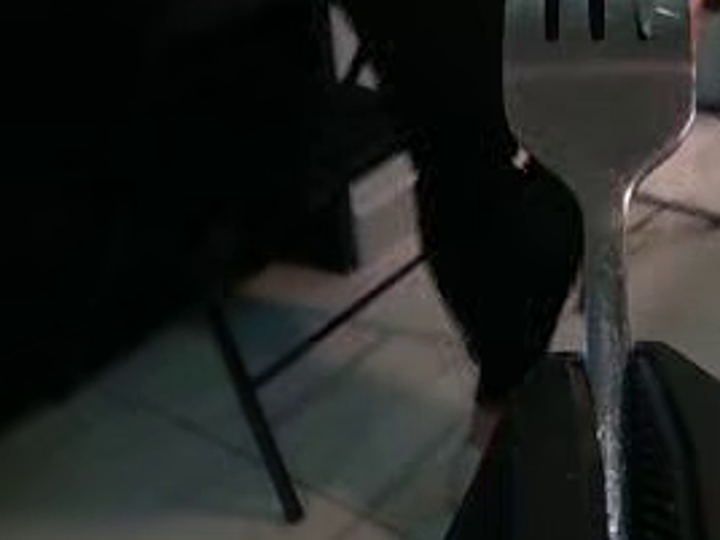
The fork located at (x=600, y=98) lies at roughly 0.123 m from the camera.
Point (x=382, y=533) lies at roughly 1.170 m from the camera.
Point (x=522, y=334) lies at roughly 1.060 m from the camera.
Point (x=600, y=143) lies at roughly 0.120 m from the camera.
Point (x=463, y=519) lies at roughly 0.083 m from the camera.
